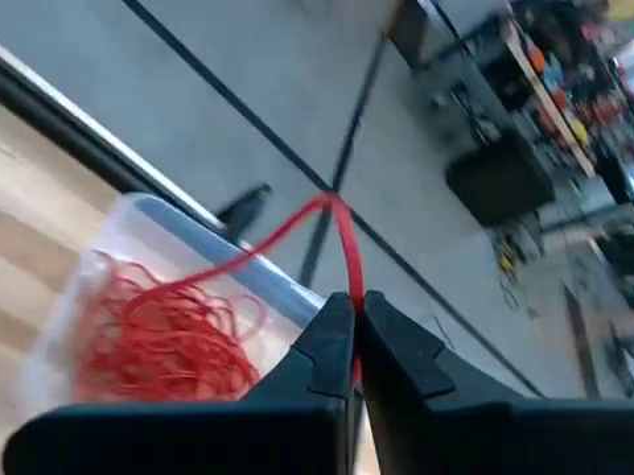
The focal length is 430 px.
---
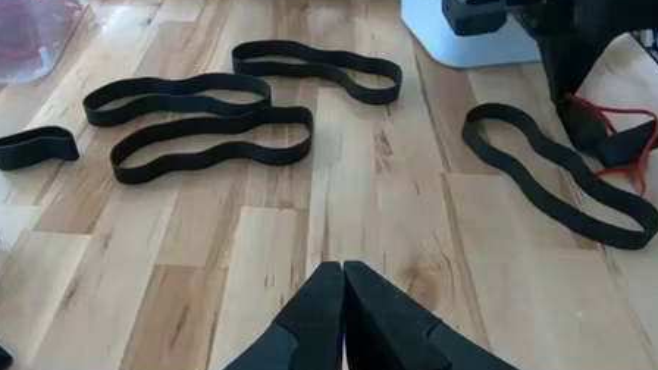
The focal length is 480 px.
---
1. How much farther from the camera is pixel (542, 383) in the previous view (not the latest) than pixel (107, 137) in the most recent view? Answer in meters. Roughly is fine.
2.8 metres
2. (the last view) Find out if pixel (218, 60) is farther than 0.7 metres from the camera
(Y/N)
N
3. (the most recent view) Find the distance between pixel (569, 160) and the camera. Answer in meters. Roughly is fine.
0.3 metres
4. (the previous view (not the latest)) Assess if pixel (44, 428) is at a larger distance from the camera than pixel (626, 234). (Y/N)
N
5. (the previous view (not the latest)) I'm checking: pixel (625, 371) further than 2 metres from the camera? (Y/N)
Y
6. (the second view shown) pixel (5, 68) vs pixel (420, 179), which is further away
Pixel (5, 68)
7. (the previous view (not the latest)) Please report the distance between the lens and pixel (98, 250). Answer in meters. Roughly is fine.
0.3 metres
